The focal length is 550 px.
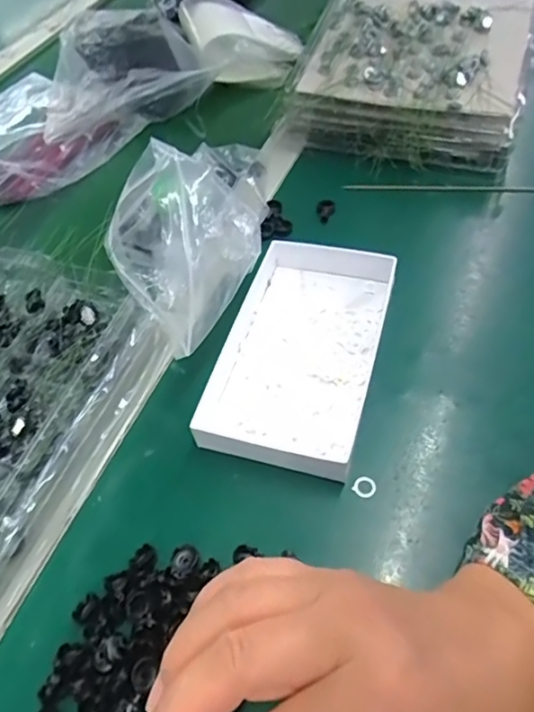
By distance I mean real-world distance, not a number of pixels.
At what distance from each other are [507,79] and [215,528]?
0.45 meters

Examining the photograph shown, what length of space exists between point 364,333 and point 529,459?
135 mm

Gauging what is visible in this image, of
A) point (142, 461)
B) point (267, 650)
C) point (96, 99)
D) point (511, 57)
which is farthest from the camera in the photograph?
point (96, 99)

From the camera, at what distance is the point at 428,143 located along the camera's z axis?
0.49 metres

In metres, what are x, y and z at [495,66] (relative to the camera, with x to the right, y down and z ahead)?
(0.204, -0.258, 0.491)

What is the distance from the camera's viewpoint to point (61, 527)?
13.11 inches

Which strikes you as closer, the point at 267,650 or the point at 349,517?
the point at 267,650

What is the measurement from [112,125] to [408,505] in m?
0.53

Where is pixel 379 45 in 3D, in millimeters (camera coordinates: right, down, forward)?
(107, -296, 524)

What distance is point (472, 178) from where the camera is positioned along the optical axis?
494 millimetres

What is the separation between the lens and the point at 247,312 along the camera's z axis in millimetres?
419

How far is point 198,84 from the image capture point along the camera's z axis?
1.897 feet

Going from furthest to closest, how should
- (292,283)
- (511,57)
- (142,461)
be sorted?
(511,57) → (292,283) → (142,461)

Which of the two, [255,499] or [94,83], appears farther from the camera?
[94,83]

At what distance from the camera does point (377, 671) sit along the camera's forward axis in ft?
0.53

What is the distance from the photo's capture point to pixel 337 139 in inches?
20.56

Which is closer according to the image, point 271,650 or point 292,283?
point 271,650

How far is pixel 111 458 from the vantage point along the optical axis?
362mm

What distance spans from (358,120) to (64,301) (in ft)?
1.01

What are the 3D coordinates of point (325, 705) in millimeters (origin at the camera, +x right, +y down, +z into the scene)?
(17, 101, 158)

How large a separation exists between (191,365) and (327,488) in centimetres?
13.1

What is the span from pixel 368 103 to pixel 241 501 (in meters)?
0.37

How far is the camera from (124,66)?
23.10 inches
